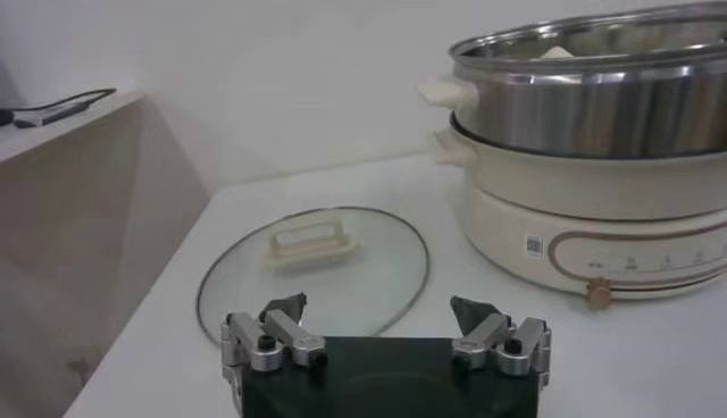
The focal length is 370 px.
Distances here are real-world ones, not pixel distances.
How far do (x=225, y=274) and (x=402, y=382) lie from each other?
389mm

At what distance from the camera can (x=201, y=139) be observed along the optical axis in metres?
0.693

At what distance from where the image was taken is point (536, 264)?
1.177ft

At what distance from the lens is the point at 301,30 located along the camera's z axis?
61.1cm

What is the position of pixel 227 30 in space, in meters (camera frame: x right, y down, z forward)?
(-0.225, -0.295, 0.606)

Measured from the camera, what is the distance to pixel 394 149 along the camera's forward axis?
71.8 centimetres

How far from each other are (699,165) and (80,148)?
34.61 inches

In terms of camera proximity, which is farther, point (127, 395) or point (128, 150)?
point (128, 150)

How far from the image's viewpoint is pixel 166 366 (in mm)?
362

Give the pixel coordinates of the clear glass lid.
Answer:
[375, 273]

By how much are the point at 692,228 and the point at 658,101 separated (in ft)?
0.395

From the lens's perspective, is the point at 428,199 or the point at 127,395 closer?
the point at 127,395

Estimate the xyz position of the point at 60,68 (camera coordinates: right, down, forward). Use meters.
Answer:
(-0.514, -0.239, 0.623)

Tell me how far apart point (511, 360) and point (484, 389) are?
0.71 inches

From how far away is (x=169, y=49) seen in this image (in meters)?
0.617

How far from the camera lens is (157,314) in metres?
0.430

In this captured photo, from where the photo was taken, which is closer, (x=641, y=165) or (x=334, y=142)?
(x=641, y=165)

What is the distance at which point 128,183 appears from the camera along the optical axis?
726 mm
